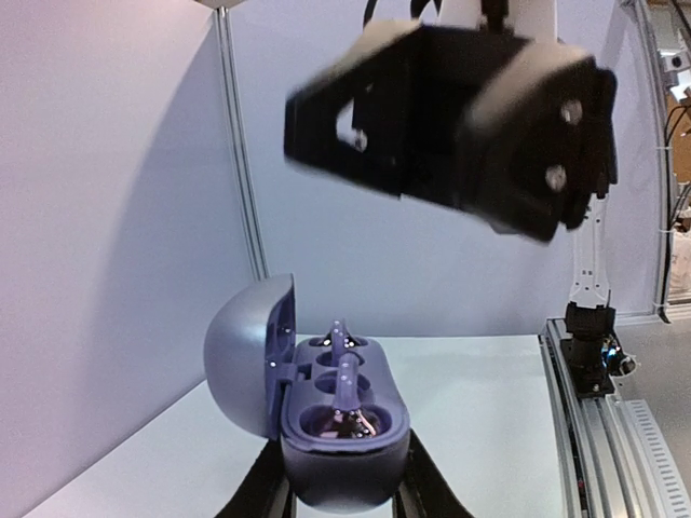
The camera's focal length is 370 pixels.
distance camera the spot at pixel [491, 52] 10.0cm
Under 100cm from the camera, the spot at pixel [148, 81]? yes
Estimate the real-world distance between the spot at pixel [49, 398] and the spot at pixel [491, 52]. 68.0cm
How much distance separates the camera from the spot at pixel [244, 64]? 88.4cm
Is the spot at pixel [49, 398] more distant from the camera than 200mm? yes
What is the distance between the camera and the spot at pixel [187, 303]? 75.5cm
